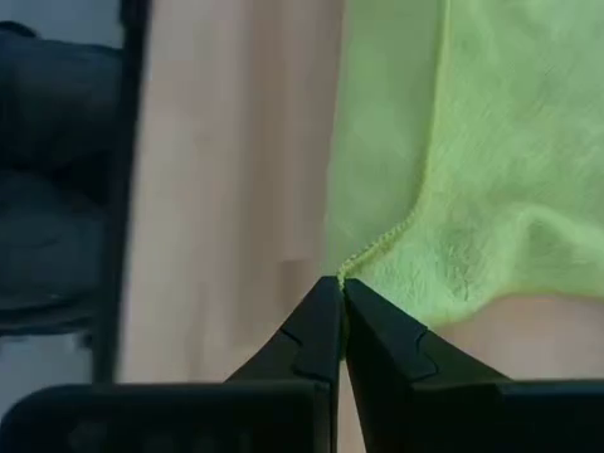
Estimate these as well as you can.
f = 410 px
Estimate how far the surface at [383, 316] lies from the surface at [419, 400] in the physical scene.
2.5 centimetres
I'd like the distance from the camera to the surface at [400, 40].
21.4 centimetres
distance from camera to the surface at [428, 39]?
20.8 centimetres
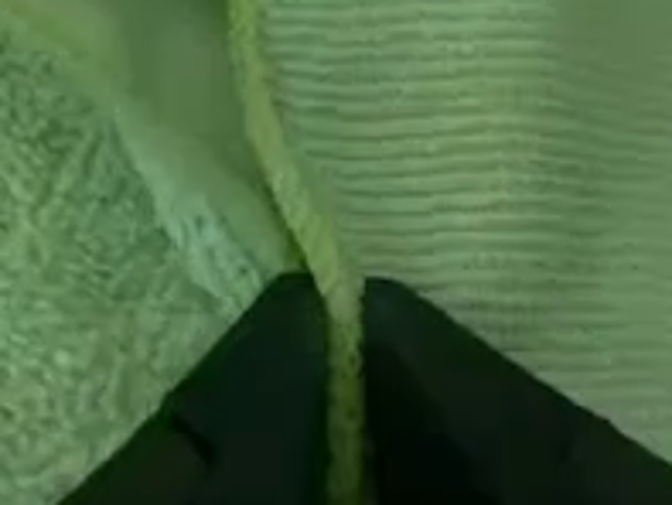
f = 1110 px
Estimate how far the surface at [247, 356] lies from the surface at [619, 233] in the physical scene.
5.6 centimetres
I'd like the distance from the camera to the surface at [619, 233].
12.6 centimetres
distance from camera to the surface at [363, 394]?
9.5 centimetres
